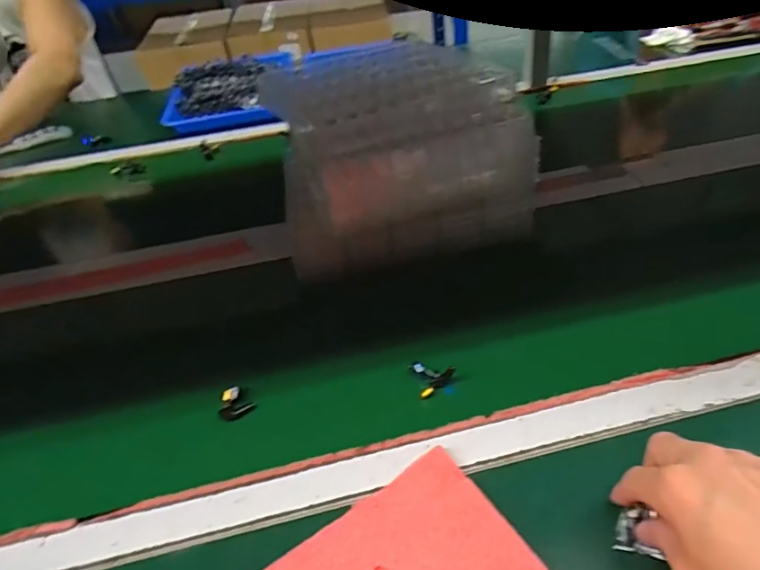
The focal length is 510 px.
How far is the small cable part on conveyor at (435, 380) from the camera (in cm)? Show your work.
Endpoints: (409, 369), (455, 369)
True size ≈ 4.4 cm
Apparent size = 455 − 409 = 46 px
Distance = focal length × true size ÷ apparent size = 510 × 4.4 ÷ 46 = 48.8 cm
